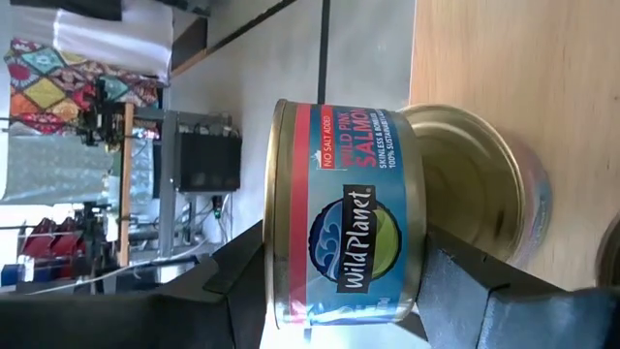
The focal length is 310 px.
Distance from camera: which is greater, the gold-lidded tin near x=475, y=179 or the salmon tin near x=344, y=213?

I think the gold-lidded tin.

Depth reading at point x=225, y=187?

It's about 2.58 m away.

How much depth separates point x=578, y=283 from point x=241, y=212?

Close to 2.51 m.

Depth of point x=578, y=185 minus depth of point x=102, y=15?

Looks like -3.55 m.

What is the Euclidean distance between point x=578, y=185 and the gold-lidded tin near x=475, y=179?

Straight line: 0.05 m.

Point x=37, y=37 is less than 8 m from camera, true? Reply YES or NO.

YES.

